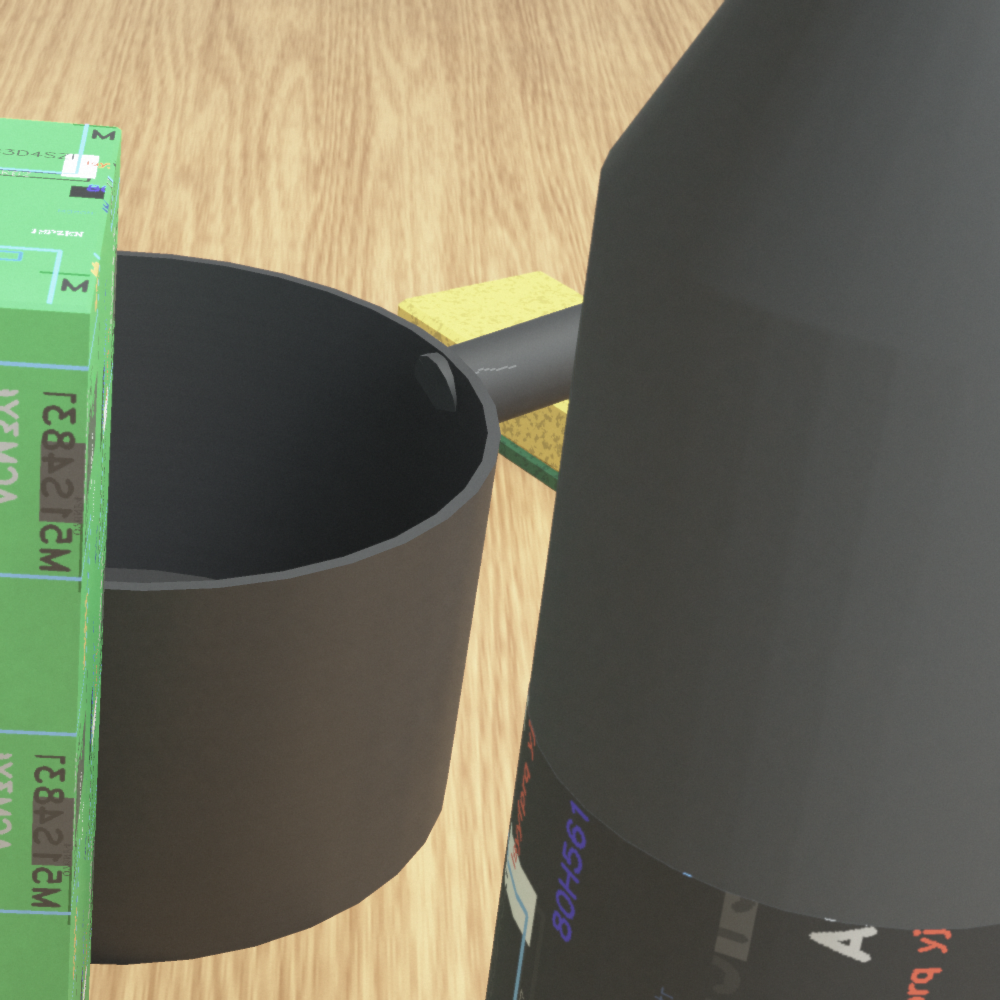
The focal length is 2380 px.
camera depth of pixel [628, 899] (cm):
31.0
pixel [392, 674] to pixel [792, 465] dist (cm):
24.7
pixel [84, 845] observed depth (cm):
41.7
